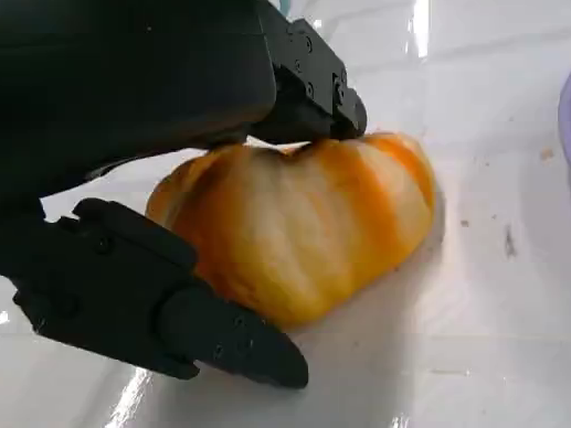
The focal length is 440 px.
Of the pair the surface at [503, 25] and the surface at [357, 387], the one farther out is the surface at [503, 25].
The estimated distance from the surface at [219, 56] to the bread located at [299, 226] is 6 cm.
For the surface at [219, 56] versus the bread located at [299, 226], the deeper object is the bread located at [299, 226].
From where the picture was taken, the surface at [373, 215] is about 13 cm away.
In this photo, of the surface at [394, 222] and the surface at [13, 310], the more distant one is the surface at [13, 310].
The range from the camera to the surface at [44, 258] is 8 cm.
